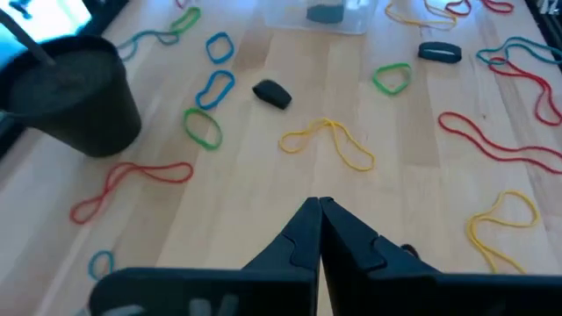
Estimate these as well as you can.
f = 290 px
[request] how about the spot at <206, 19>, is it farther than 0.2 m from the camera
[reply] yes
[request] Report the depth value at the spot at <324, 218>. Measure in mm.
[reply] 86 mm.
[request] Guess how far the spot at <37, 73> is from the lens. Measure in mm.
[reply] I'd say 300 mm.
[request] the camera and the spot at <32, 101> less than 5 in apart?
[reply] no
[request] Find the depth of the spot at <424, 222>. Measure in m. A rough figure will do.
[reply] It's about 0.29 m away.
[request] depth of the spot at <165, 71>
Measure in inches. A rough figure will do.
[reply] Approximately 17 in.
